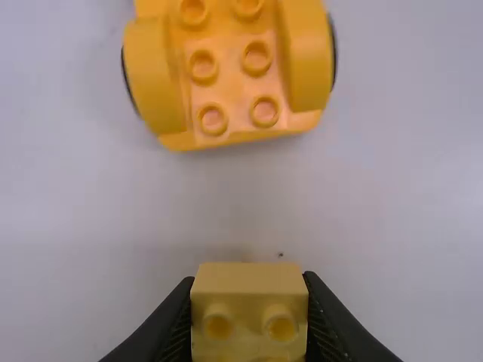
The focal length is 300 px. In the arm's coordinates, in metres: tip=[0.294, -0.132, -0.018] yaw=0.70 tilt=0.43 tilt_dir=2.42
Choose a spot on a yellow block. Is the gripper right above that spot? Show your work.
Yellow block: at (249, 288)
Where the gripper would land: (249, 290)
Error right in the image ≈ 0.001 m
Error up in the image ≈ 0.006 m
Image right, in the arm's axes = (cos(yaw), sin(yaw)) = (cos(0.70), sin(0.70)) = (0.765, 0.644)
Image up, in the arm's axes = (-sin(yaw), cos(yaw)) = (-0.644, 0.765)
Move = error right × image right + error up × image up = 0.001 × (0.765, 0.644) + 0.006 × (-0.644, 0.765) = (-0.003, 0.005) m
Goal = tip + move = (0.294, -0.132) + (-0.003, 0.005) = (0.291, -0.127) m
Length of the move = √((-0.003)² + 0.005²) = 0.006 m
Lined up (within 0.02 m)? 0.006 < 0.02, so yes
